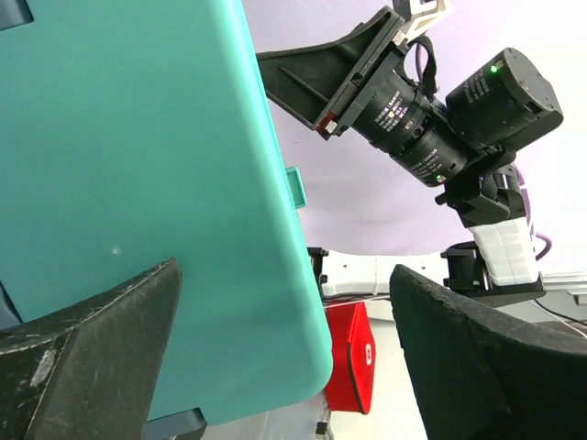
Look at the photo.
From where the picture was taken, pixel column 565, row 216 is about 73.2cm away.
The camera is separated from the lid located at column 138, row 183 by 13.3cm.
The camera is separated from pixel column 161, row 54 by 12.2cm.
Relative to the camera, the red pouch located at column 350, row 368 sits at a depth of 88.5cm.
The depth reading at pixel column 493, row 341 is 7.2cm.
